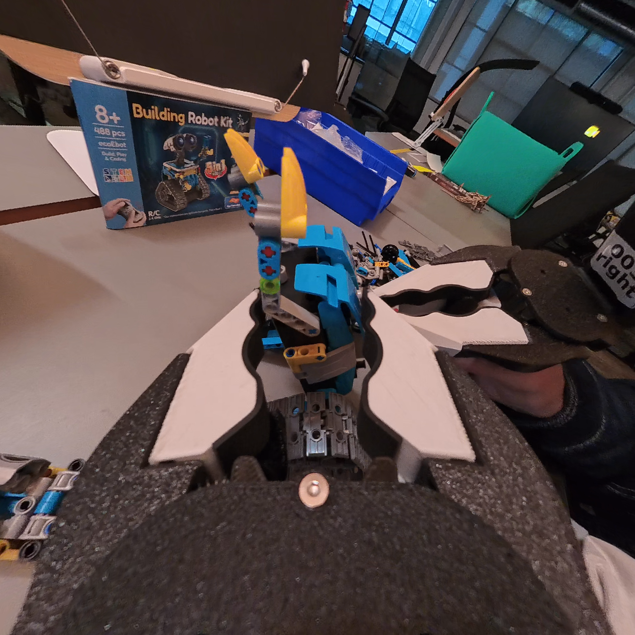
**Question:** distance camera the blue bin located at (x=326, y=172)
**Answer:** 50 centimetres

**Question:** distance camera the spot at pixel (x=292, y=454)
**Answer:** 16 centimetres

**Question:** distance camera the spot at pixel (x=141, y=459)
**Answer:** 6 centimetres

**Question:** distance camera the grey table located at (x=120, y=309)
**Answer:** 24 centimetres

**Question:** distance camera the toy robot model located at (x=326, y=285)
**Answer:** 13 centimetres

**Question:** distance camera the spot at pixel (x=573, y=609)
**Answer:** 4 centimetres

